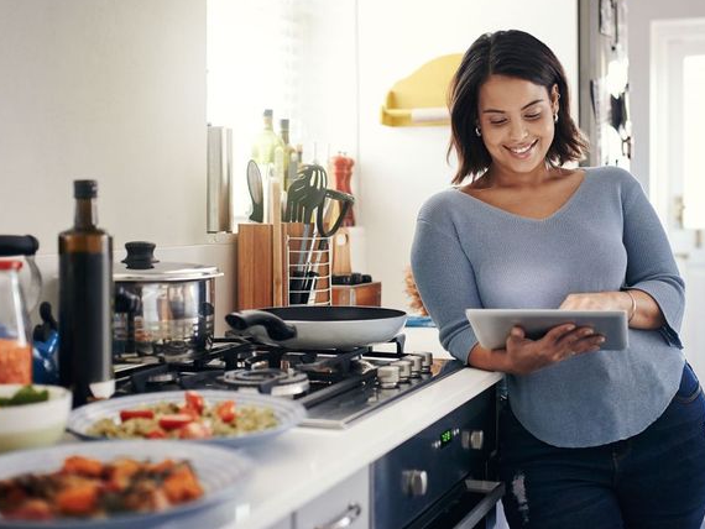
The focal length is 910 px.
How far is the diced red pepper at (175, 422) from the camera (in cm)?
103.3
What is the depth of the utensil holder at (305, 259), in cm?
223.0
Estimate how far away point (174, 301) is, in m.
1.473
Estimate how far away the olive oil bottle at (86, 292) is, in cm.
117.0
